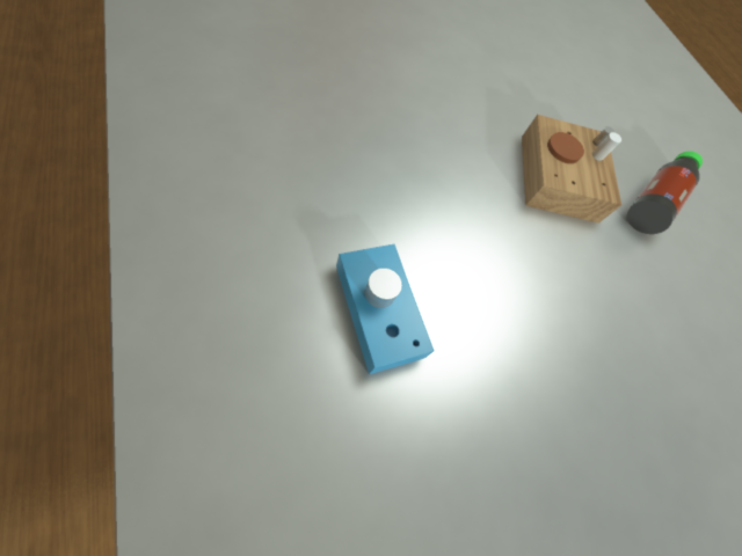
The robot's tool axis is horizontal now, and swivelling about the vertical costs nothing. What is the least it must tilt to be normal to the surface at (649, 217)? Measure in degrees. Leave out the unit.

0

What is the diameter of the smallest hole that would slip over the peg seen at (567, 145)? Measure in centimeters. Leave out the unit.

4.2

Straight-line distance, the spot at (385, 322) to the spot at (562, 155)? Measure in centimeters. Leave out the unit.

28.8

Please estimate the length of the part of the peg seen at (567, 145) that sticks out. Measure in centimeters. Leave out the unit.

0.7

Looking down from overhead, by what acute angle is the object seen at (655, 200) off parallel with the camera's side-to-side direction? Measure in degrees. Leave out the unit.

46

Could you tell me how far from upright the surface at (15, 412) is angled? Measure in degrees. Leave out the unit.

90

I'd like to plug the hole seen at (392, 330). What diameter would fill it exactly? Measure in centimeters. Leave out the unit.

1.2

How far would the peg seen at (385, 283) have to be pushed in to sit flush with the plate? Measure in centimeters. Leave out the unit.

2.1

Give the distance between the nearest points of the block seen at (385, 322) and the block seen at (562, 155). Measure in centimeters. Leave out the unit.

18.4

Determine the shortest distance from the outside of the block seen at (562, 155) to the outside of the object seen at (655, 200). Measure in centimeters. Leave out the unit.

2.8

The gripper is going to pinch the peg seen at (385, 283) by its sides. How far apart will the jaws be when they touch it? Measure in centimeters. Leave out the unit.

2.7

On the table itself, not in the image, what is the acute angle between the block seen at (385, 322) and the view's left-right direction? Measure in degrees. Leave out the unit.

72

